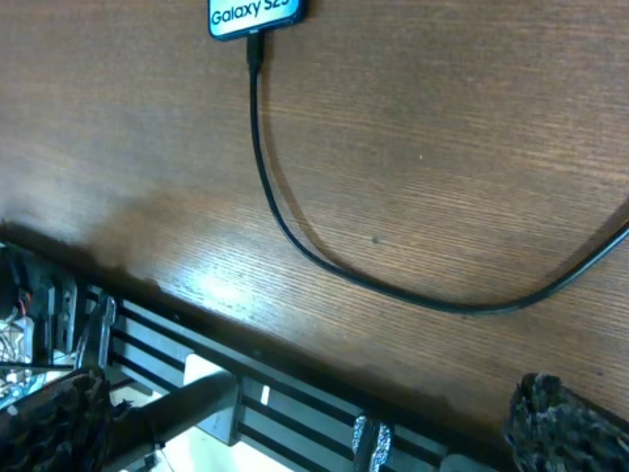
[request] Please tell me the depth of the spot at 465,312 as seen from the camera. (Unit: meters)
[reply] 0.221 meters
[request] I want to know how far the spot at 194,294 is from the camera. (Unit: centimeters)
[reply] 31.8 centimeters
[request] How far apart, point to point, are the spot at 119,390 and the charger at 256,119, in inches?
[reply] 9.5 inches
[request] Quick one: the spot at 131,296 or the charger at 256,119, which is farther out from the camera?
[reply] the spot at 131,296
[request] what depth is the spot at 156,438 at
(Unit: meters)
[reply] 0.222 meters
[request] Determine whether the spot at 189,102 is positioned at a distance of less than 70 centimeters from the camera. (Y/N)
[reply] Y
